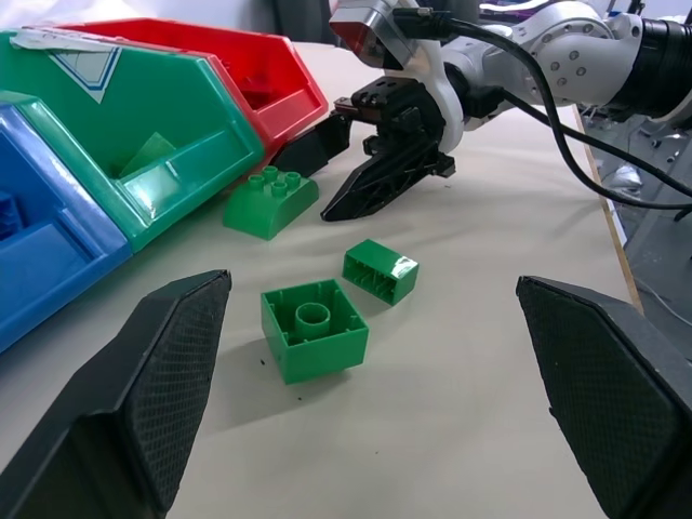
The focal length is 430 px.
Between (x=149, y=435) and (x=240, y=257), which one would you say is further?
(x=240, y=257)

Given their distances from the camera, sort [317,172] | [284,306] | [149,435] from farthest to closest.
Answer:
[317,172] > [284,306] > [149,435]

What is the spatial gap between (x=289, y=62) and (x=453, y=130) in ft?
0.56

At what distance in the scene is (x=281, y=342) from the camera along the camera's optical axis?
151 millimetres

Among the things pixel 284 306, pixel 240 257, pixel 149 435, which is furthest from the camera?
pixel 240 257

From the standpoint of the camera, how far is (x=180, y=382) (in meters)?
0.07

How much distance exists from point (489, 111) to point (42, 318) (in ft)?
0.91

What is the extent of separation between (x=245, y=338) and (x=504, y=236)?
0.563ft

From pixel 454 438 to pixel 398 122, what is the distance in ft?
0.58

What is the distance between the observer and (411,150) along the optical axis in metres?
0.26

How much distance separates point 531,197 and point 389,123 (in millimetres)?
131

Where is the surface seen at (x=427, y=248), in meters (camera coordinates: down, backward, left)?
(-0.007, -0.247, -0.048)

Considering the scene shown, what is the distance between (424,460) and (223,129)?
21.7 cm

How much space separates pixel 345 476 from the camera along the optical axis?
134mm

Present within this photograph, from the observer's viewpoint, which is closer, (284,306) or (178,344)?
(178,344)

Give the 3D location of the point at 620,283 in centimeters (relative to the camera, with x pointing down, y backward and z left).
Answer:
(1.4, -23.6, -15.5)

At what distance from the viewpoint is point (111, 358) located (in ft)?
0.21

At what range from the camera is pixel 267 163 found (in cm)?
28.2

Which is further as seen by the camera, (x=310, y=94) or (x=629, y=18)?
(x=310, y=94)

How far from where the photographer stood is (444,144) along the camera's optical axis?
0.895 feet

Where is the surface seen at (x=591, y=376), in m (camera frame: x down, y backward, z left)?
(0.020, -0.073, -0.043)

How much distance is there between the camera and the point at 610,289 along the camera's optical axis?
230 mm

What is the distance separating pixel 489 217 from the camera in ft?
0.92
